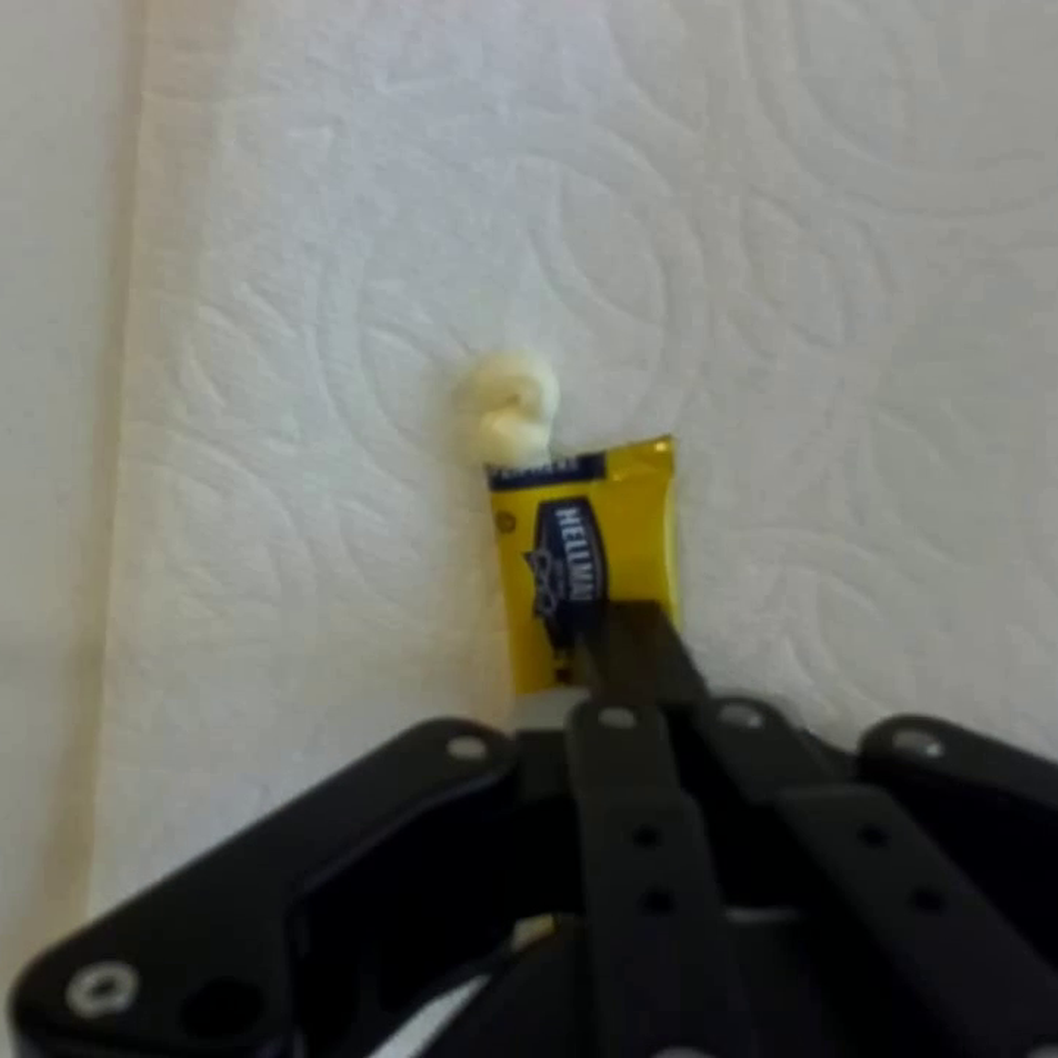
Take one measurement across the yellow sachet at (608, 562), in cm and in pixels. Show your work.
True size ≈ 2.6 cm
Endpoints: (501, 577), (670, 555)
Size in the image = √((670 - 501)² + (577 - 555)²) = 170 px
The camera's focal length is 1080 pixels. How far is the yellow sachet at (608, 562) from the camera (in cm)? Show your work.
Distance = focal length × true size / size in the image = 1080 × 2.6 / 170 = 16.5 cm
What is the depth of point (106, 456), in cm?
17.2
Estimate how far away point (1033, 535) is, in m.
0.157
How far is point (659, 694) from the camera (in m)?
0.136
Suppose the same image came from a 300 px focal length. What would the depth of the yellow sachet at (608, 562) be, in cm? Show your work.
Distance = focal length × true size / size in the image = 300 × 2.6 / 170 = 4.6 cm
